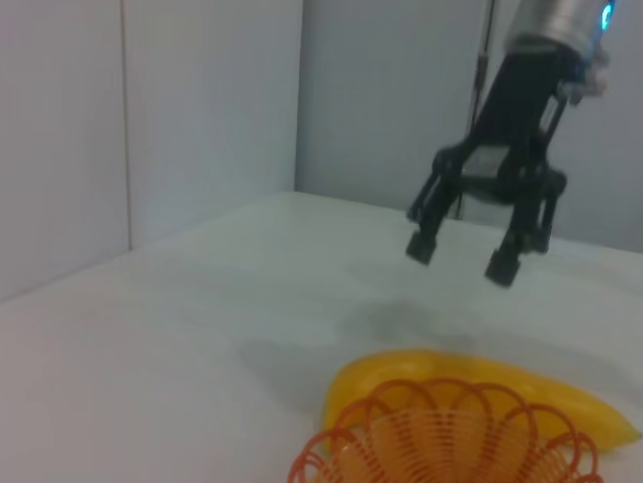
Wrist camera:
How far away from the viewer does the spot at x=168, y=399 sit, in centimeters? Reply in plain English.
It's roughly 46.9 cm from the lens.
Compared to the banana seen at x=486, y=379, how much farther from the lens is the spot at x=202, y=354, in centimeters? Reply in plain English.
By about 7.8 cm.
Need to know how much deeper the spot at x=589, y=297 is than the spot at x=330, y=335. Use centimeters. Reply in plain English.
Around 13.2 cm deeper.
What's the as-the-crow-flies distance from the banana seen at x=486, y=379 to the spot at x=589, y=297, in centimeters? Reply in plain English.
About 31.0 cm apart.
